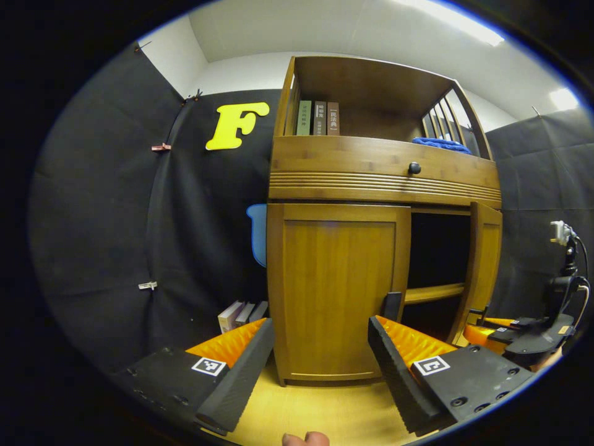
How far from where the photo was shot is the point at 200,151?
0.819m

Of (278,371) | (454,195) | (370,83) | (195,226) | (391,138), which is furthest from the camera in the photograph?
(195,226)

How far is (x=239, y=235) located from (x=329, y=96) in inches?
30.19

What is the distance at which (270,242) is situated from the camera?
371 mm

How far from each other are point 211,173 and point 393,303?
2.877 ft

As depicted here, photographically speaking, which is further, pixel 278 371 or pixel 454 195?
pixel 278 371

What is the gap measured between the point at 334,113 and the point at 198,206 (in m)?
0.709

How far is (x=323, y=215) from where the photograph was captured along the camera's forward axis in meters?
0.361

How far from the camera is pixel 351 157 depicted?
0.360 m

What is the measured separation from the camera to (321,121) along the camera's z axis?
0.596 metres

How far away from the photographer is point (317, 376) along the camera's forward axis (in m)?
0.367

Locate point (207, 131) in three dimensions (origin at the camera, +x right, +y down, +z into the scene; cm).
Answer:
(-46.2, -51.6, 82.2)

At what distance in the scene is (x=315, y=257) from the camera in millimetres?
367

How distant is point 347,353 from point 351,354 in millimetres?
13

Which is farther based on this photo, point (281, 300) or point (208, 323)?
point (208, 323)

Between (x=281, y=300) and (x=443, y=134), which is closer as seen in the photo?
(x=281, y=300)

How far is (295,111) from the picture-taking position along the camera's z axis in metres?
0.565

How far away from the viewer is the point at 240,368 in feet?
0.234

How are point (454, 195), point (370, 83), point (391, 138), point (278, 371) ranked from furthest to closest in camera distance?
point (391, 138) → point (370, 83) → point (278, 371) → point (454, 195)

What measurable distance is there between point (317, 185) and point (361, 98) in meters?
0.624

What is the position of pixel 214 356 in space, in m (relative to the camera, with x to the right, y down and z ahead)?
(-0.050, 0.084, 0.080)

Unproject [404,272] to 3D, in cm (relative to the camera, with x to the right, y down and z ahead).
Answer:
(21.3, 11.4, 34.3)

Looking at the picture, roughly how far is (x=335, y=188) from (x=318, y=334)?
34.8 cm
